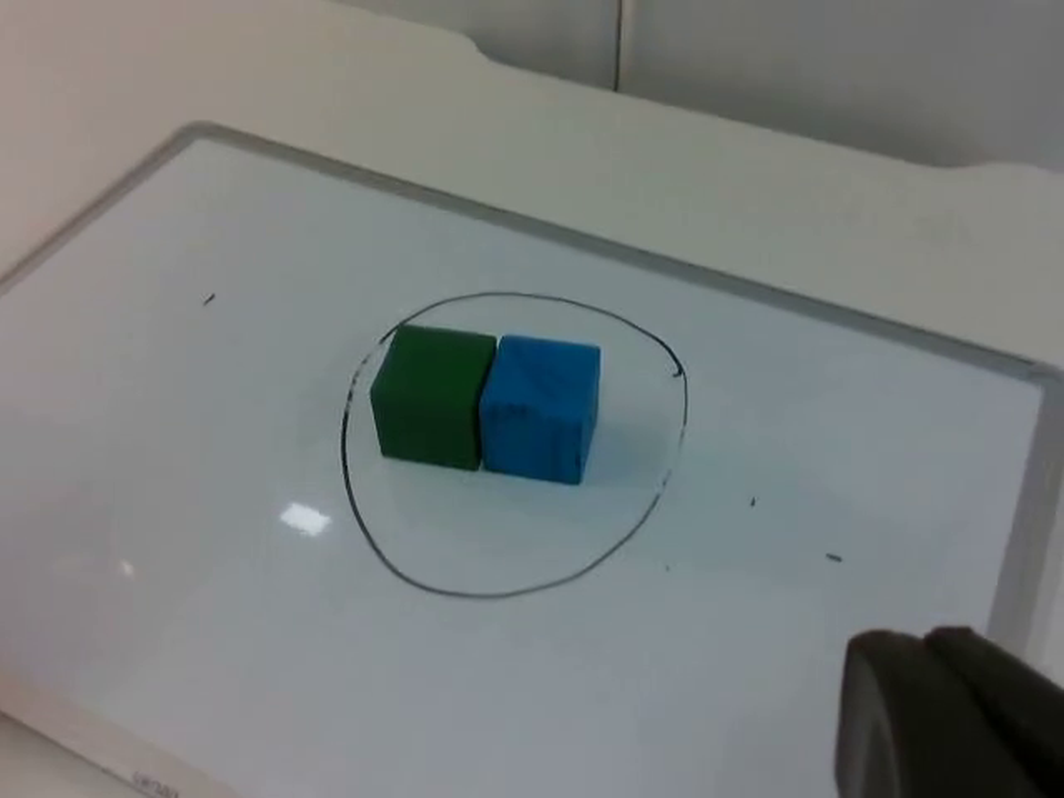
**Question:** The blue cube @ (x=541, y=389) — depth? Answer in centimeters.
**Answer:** Maybe 46.0 cm.

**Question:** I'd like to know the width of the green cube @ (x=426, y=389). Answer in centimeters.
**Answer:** The green cube @ (x=426, y=389): about 5.0 cm.

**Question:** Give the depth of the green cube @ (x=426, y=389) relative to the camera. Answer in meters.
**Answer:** The green cube @ (x=426, y=389) sits about 0.464 m away.

